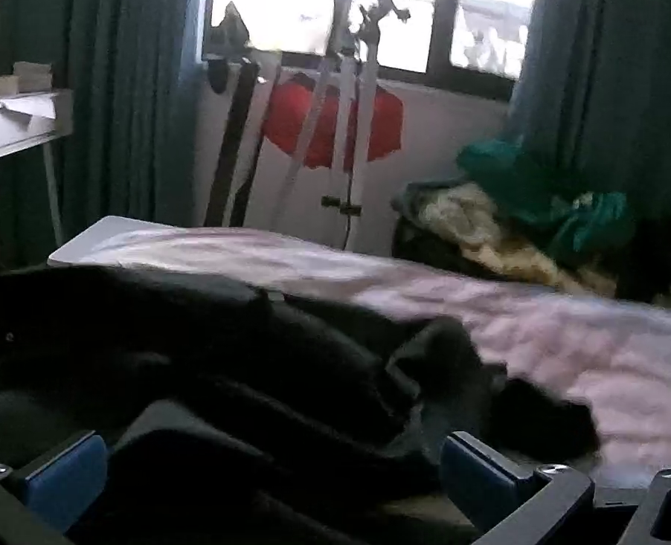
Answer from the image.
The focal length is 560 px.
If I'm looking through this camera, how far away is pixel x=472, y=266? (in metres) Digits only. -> 1.47
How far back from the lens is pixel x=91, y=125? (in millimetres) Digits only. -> 1787
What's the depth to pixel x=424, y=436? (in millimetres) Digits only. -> 432
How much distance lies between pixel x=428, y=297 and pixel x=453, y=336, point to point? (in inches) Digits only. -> 7
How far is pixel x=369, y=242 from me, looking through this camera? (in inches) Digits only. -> 69
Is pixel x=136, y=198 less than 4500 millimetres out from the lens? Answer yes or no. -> Yes
